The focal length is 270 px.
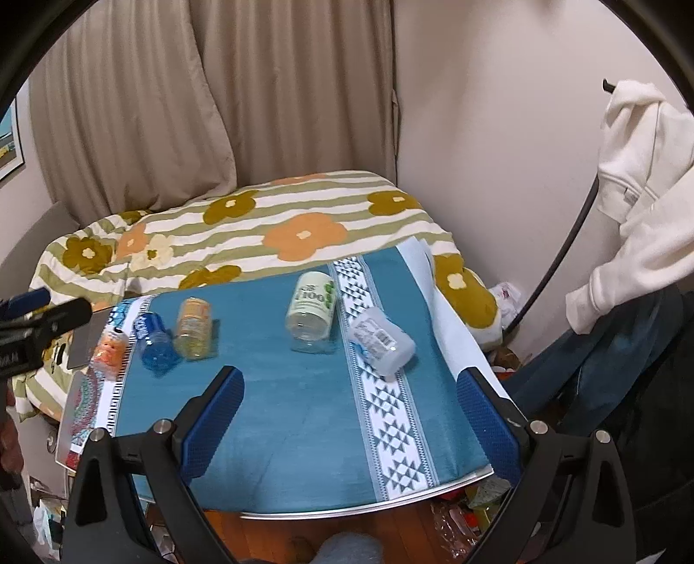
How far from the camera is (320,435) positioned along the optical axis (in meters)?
0.29

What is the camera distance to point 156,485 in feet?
0.13

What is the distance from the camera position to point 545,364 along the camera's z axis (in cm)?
32.0

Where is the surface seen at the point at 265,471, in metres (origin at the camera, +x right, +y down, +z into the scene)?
(-0.097, 0.205, 0.252)

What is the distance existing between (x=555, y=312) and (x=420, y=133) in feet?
3.21

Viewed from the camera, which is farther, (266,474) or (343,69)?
(343,69)

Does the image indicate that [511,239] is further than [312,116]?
No

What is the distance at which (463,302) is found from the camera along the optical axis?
58.1cm

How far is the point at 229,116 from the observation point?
3.435ft

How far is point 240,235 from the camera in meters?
0.93

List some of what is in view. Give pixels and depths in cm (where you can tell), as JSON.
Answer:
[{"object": "blue cup", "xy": [154, 338], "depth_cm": 32.1}, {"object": "green-label cup", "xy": [313, 308], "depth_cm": 35.4}, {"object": "clear white-label cup", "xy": [381, 345]}, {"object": "yellow-orange cup", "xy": [194, 329], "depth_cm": 34.0}, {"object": "teal tablecloth", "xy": [303, 412], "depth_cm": 31.1}, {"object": "white hoodie", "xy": [642, 195]}]

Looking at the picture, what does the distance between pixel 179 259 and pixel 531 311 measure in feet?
4.16

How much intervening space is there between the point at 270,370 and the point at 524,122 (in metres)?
0.88

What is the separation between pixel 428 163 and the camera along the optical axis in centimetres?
109.1

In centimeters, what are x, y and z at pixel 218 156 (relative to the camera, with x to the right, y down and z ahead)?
(-64.1, -69.4, 108.0)

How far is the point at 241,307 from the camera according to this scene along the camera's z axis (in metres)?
0.44

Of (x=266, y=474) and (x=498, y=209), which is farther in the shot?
(x=498, y=209)

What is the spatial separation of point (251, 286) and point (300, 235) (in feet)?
1.56
